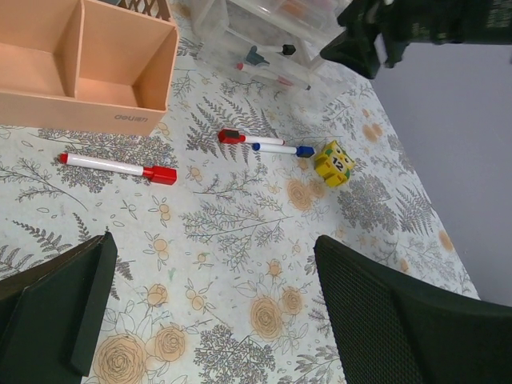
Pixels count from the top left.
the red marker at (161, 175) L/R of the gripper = left
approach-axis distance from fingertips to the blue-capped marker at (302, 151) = 0.268 meters
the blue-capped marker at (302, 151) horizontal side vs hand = right
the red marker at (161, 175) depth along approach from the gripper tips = 0.142 meters
